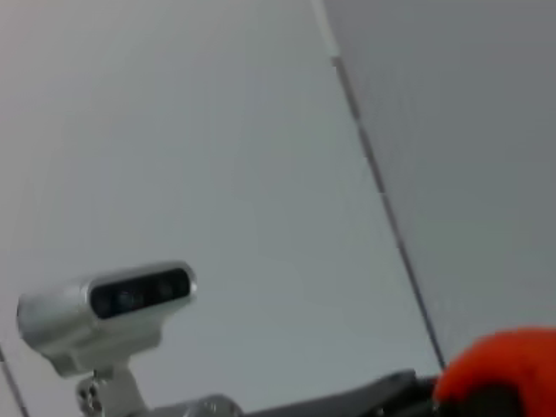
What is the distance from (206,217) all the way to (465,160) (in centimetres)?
26.7

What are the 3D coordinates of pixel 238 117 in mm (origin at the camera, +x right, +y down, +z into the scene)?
(-38, -91, 861)

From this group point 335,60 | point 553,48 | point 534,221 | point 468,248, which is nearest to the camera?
point 553,48

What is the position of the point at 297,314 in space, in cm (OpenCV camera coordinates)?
(1.9, 10.8, 87.7)

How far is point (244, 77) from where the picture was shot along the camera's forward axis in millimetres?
862

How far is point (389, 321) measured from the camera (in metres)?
0.90

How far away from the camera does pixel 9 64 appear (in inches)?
31.89

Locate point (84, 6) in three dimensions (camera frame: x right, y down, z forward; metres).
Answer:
(-0.179, -0.188, 0.825)

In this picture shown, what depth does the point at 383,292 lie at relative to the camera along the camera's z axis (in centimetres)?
90.0

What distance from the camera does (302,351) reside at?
0.88 metres

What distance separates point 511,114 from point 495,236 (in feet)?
0.41

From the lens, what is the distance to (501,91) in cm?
65.5

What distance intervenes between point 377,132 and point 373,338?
0.22m

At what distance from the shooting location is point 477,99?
2.254ft

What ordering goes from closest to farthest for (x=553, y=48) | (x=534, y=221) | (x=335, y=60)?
1. (x=553, y=48)
2. (x=534, y=221)
3. (x=335, y=60)

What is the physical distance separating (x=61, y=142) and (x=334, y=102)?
0.27 meters

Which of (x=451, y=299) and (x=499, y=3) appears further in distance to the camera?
(x=451, y=299)

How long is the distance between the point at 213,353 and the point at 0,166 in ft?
0.87

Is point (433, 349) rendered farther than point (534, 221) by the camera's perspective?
Yes

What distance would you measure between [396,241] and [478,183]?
7.45 inches

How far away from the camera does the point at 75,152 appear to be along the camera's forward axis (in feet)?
2.70

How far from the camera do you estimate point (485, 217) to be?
2.418 ft

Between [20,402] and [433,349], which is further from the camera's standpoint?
[433,349]
